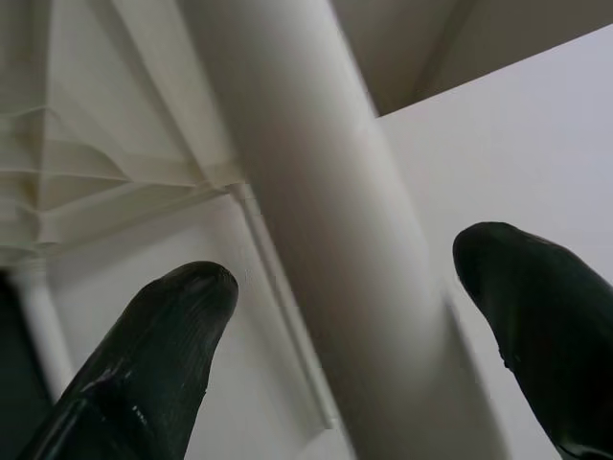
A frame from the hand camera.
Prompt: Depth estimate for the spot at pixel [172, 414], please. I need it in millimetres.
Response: From the viewpoint of this photo, the spot at pixel [172, 414] is 66 millimeters away.

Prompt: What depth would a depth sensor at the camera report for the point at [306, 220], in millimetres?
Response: In this image, the depth of the point at [306, 220] is roughly 77 millimeters.

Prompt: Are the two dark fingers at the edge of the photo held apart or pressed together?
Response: The two dark fingers are held apart.

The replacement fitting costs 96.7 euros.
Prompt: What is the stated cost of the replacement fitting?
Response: 96.7 euros

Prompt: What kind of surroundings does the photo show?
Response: Pale, plain panels

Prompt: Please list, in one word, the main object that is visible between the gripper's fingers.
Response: Pole

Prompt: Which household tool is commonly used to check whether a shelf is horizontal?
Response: A spirit level

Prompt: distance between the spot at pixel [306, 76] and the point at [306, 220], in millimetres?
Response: The 3D distance between the spot at pixel [306, 76] and the point at [306, 220] comes to 28 millimeters.

